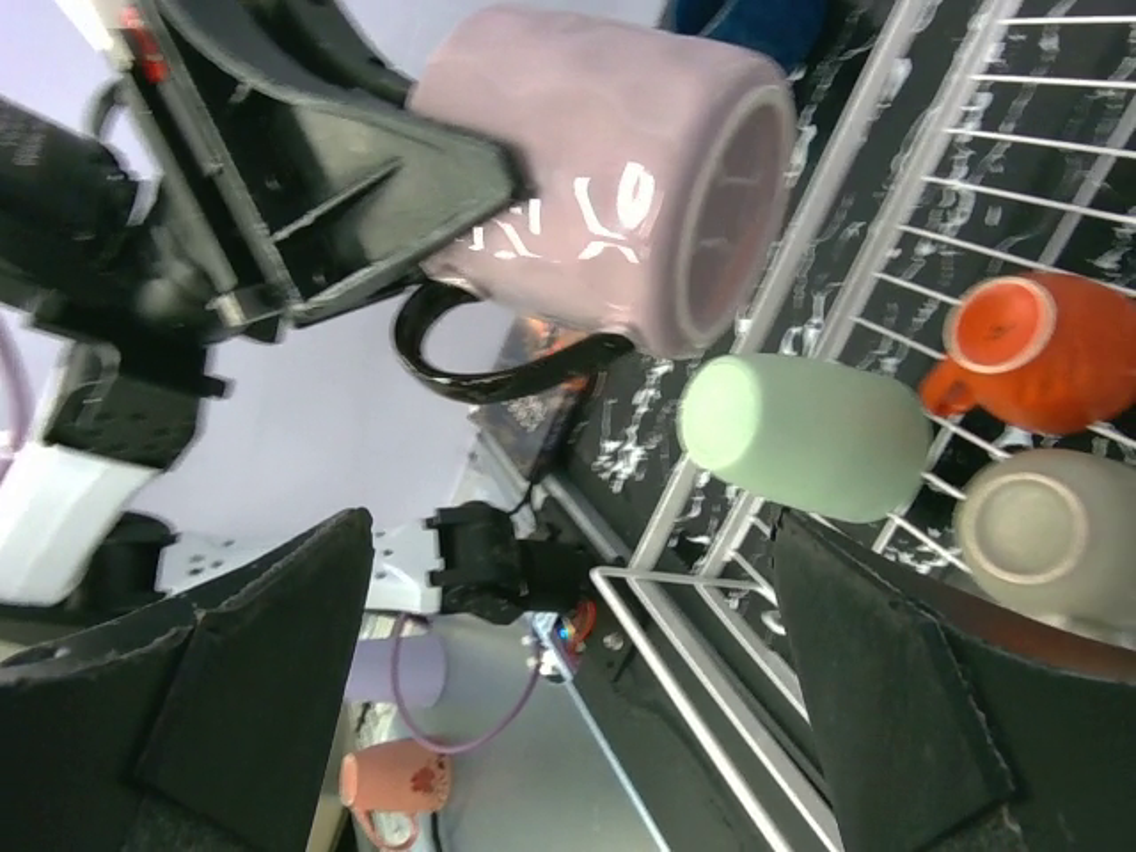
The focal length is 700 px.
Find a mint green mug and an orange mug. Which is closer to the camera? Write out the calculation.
Mint green mug: at (826, 439), depth ~ 30.3 cm
Orange mug: at (1039, 341), depth ~ 24.9 cm
Comparison: 24.9 < 30.3
Closer to the camera: orange mug
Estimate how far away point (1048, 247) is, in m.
0.35
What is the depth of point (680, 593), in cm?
52.1
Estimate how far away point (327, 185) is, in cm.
19.9
